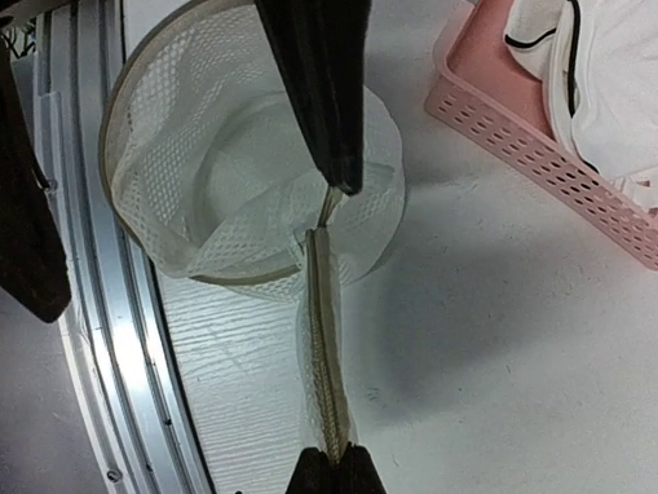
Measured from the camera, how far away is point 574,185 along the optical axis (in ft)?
0.964

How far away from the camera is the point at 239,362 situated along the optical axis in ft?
1.057

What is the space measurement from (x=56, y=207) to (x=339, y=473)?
329 mm

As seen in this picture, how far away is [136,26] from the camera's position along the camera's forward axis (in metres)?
0.335

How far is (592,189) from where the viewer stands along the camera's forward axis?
0.923ft

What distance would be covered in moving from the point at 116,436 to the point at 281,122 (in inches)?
10.55

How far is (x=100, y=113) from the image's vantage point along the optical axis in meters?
0.319

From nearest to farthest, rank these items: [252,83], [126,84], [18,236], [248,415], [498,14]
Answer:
[18,236]
[126,84]
[252,83]
[248,415]
[498,14]

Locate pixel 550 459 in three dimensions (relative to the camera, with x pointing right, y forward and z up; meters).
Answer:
(0.193, 0.326, -0.187)

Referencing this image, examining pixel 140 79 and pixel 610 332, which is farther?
pixel 610 332

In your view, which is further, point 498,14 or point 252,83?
point 498,14

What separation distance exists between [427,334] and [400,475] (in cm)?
11.8

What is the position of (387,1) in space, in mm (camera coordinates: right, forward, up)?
(50, 345, 213)

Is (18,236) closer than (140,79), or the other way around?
(18,236)

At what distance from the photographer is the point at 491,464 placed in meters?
0.324

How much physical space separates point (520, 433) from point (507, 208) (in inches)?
7.42

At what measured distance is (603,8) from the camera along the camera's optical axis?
0.268 m

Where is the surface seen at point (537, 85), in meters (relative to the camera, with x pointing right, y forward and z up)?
(0.182, 0.343, 0.141)

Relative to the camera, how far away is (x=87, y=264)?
1.021ft

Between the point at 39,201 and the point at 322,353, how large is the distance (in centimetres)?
8.0

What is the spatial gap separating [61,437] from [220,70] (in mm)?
316

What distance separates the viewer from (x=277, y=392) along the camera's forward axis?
321 mm

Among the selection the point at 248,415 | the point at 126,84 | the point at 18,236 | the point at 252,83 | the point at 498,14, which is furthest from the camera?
the point at 498,14
